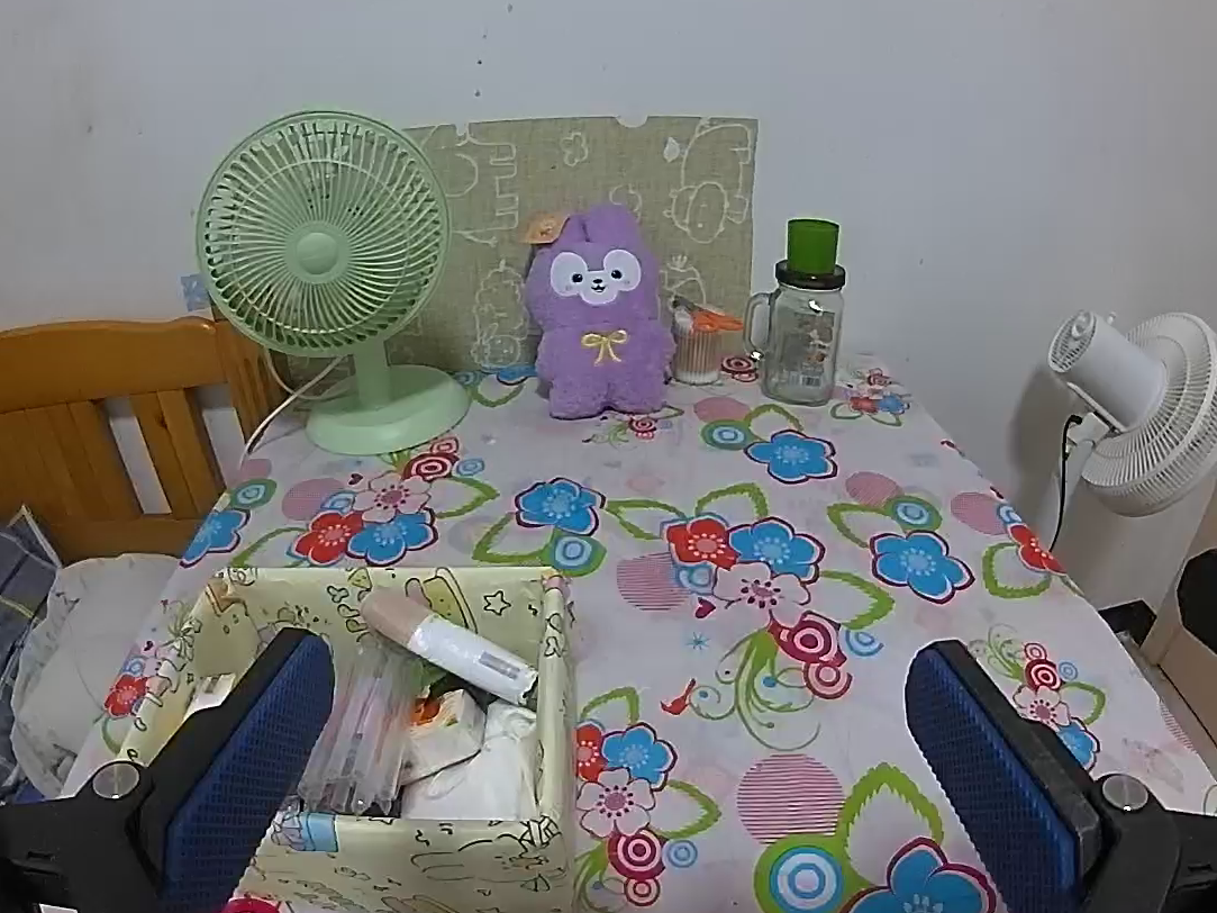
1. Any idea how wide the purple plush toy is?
4.8 in
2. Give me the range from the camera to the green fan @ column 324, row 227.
19.4 in
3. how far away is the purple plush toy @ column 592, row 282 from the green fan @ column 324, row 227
11.0 in
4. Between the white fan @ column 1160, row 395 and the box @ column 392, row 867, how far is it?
37.1 in
